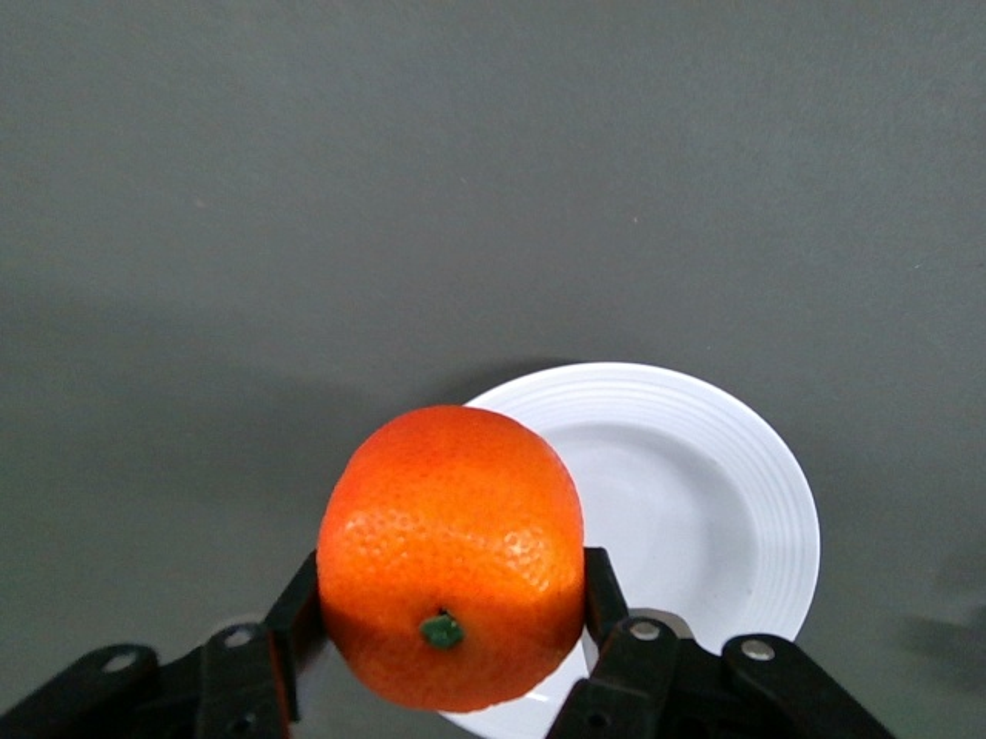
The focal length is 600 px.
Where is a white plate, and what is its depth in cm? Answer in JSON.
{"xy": [697, 496], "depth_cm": 29.9}
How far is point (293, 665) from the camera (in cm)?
12.4
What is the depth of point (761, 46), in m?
0.257
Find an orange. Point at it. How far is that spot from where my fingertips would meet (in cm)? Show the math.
Where the fingertips would meet: pixel (460, 601), depth ≈ 16.4 cm
Orange: pixel (450, 555), depth ≈ 12.1 cm
Ahead = object depth − fingertip depth = 12.1 − 16.4 = -4.3 cm
Right of the fingertips ≈ 0.1 cm
Down from the fingertips ≈ -2.6 cm
Total distance = √(ahead² + right² + down²) = √((-4.3)² + 0.1² + (-2.6)²) = 5.0 cm
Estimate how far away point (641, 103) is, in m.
0.262
